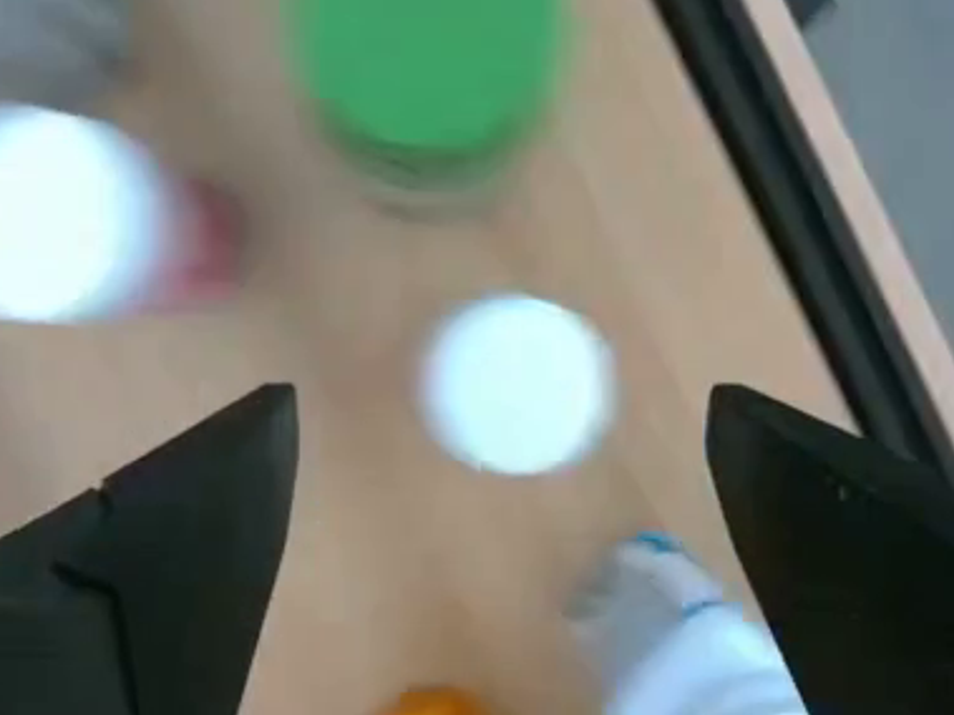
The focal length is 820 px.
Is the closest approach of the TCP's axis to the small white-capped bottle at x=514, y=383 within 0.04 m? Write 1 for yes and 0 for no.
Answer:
1
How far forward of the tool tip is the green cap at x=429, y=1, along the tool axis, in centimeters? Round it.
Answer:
Around 3 cm to go.
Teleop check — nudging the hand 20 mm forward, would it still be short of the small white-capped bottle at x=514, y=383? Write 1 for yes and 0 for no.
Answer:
1
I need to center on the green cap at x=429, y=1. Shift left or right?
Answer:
That's left.
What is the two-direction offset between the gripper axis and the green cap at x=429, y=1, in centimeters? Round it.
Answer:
Move the gripper 1 cm to the left and 5 cm up.
